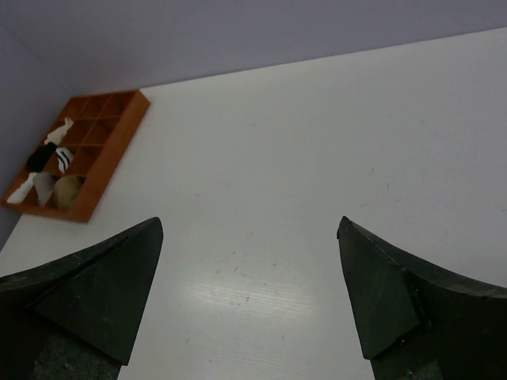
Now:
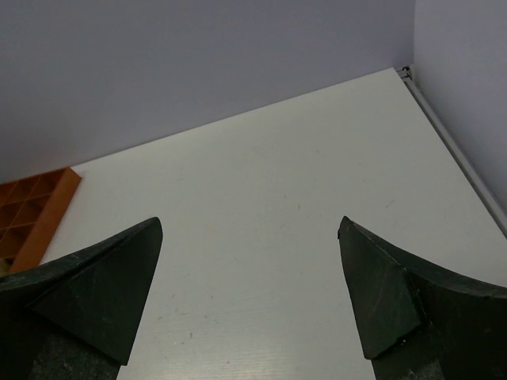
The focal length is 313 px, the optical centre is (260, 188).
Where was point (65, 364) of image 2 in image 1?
on the gripper
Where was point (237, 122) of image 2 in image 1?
[325, 65]
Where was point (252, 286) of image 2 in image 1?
[319, 264]
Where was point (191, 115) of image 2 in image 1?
[273, 50]
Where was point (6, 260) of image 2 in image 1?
[78, 178]
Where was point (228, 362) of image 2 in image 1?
[283, 338]
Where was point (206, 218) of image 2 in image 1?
[277, 175]
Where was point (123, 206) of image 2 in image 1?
[190, 143]
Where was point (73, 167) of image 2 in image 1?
[142, 89]
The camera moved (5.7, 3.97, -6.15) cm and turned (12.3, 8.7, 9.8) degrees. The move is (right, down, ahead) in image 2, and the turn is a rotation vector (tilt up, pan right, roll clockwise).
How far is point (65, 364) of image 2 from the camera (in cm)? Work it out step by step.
Match in image 1: it moves with the camera, so can't triangulate
Depth by eye ≈ 8.0 cm
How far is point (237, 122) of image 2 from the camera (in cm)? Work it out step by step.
Match in image 1: (325, 65)
Lens distortion: small
With the camera's turn undone = (325, 65) rotated by (-12.3, -8.7, -9.8) degrees = (260, 134)
Disparity in x = 260 - 237 = 23 px
Pixels from centre = 260 - 260 = 0 px
Depth = (focal length × move right - pixels from centre × move ahead) / disparity = (313 × 5.7 - 0 × (-6.15)) / 23 = (1784.1 - 0) / 23 = 1784.1 / 23 = 77.6 cm
